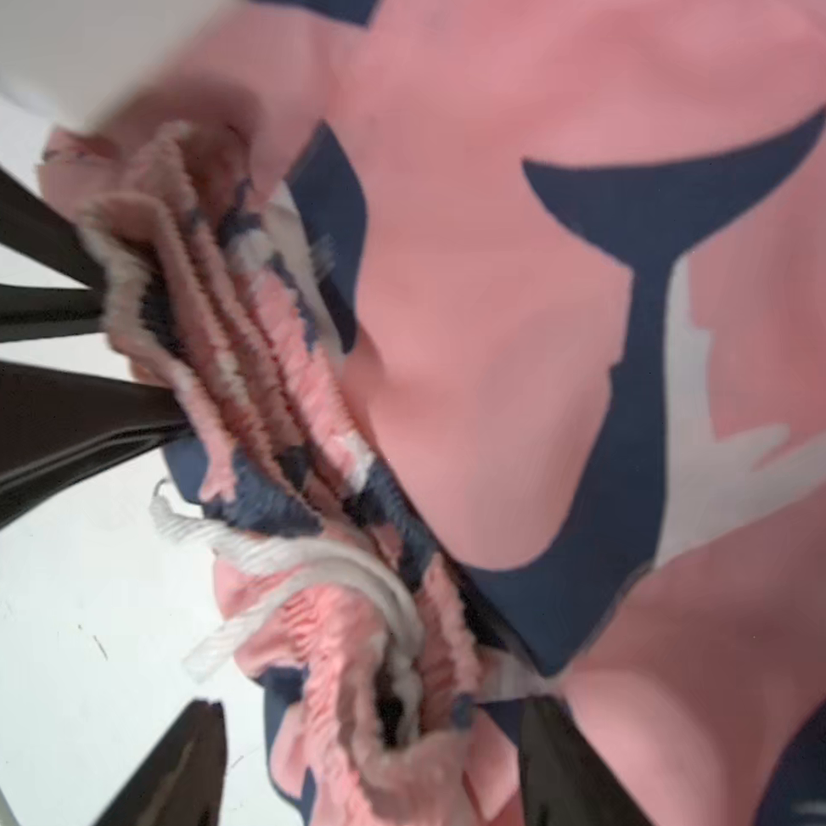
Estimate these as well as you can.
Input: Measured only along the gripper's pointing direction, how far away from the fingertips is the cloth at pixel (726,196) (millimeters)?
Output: around 43 mm
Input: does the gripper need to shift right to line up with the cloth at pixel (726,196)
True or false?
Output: true
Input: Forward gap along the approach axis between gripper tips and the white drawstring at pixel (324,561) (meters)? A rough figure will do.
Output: around 0.03 m
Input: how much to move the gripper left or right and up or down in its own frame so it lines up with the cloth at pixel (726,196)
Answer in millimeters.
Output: right by 64 mm, then up by 74 mm
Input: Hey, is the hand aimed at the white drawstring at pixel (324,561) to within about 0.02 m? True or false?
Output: true
